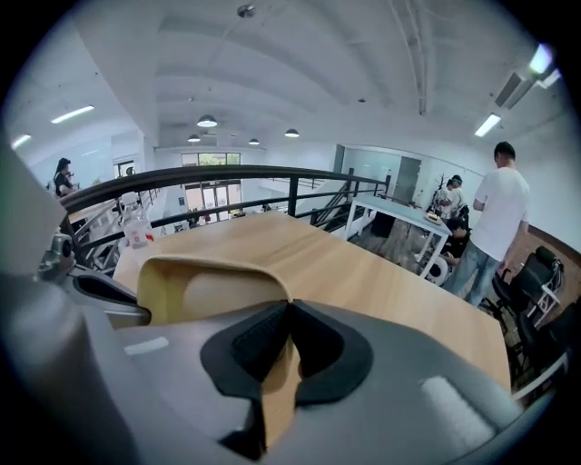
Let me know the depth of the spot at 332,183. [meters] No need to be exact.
3.93
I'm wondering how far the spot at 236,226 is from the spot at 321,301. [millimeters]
470
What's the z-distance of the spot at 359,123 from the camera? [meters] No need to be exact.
3.54
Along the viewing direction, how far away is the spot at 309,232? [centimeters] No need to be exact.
58
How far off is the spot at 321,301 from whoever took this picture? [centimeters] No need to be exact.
28
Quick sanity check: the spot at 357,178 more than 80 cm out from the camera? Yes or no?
yes
